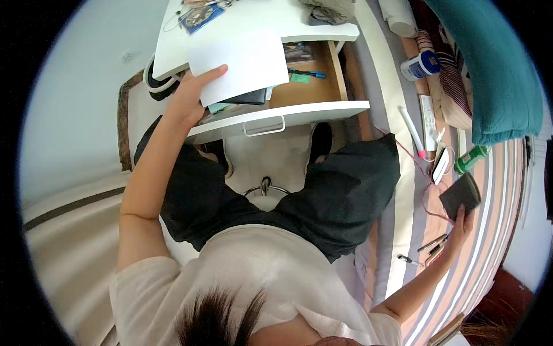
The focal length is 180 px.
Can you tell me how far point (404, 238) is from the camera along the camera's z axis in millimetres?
392

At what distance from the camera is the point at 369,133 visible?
398 mm

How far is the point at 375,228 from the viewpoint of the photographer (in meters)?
0.440

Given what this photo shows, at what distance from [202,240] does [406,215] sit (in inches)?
20.48

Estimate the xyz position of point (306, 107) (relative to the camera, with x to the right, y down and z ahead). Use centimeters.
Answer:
(3.2, -13.3, 30.5)

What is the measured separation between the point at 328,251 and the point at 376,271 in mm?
226

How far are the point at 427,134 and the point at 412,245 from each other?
12.32 inches

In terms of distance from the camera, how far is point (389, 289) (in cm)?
41.4

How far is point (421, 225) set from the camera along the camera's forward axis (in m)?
0.384

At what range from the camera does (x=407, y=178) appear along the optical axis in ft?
1.174

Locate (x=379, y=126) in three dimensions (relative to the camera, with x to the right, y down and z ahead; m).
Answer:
(0.208, -0.123, 0.355)

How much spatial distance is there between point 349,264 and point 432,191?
654mm

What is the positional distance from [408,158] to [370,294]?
1.619 ft

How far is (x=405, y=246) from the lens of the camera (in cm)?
39.5

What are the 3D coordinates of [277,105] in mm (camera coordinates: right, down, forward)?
(-30, -191, 426)

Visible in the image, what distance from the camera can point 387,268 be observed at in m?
0.419

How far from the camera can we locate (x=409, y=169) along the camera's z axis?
352mm
